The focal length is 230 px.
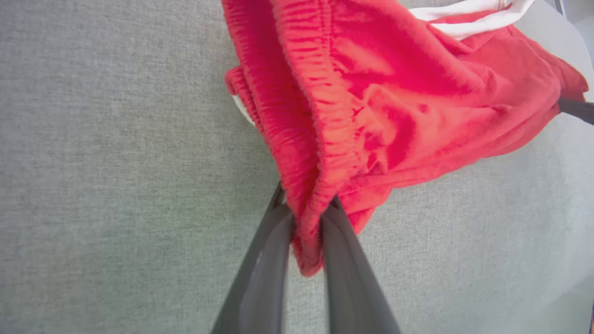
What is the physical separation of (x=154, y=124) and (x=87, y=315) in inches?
3.91

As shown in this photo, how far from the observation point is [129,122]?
0.358 feet

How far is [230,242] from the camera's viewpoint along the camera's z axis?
0.125m

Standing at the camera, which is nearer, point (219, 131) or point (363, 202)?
point (219, 131)

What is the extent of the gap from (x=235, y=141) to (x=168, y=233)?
0.059m

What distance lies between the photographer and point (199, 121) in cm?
12.0

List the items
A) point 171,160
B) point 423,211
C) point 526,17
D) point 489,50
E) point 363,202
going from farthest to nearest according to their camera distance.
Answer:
1. point 526,17
2. point 489,50
3. point 423,211
4. point 363,202
5. point 171,160

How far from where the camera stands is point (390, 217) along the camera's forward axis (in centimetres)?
16.3

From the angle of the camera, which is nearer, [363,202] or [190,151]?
[190,151]

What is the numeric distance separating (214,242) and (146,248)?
32mm

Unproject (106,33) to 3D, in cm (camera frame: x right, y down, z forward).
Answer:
(-9.3, -6.1, 10.7)

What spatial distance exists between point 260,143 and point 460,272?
0.209 metres

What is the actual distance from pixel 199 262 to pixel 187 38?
0.394ft

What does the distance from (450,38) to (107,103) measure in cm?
22.7

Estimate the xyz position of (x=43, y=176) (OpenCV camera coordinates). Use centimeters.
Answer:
(-11.5, 0.8, 9.7)

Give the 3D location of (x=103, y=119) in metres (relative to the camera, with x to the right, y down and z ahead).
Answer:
(-0.092, -0.018, 0.106)

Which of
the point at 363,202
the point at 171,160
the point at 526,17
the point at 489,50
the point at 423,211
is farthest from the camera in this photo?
the point at 526,17

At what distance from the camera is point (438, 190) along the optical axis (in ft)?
0.591

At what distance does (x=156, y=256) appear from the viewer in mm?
113

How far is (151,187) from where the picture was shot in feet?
0.367

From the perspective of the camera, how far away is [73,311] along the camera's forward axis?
101 millimetres

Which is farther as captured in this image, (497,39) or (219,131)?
(497,39)

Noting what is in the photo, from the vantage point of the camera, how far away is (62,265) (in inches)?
3.91
